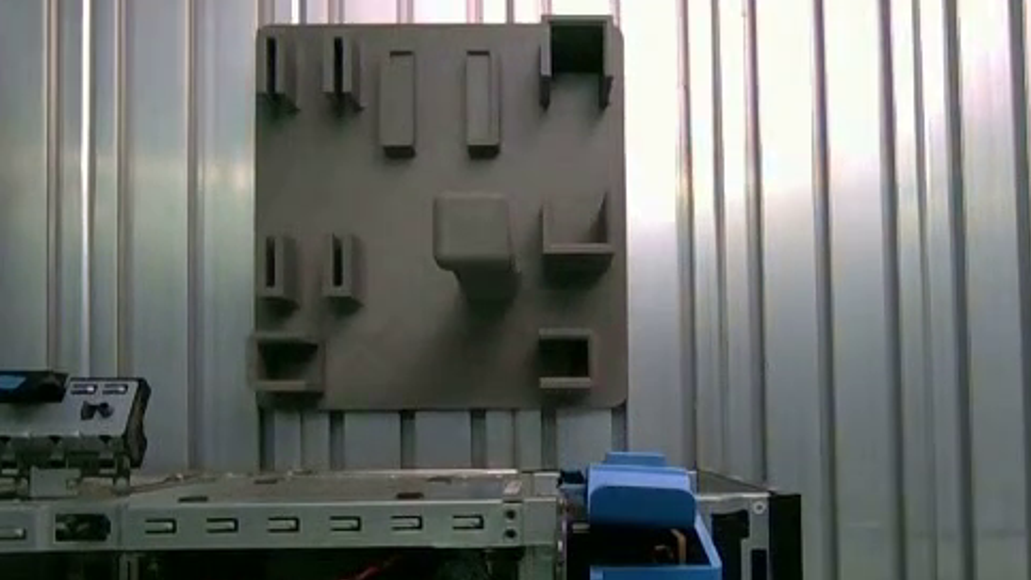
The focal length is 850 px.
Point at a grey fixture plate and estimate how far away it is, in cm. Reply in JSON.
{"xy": [442, 163], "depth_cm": 46.8}
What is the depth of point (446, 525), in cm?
30.2
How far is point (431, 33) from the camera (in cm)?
46.9
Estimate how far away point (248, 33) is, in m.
0.48
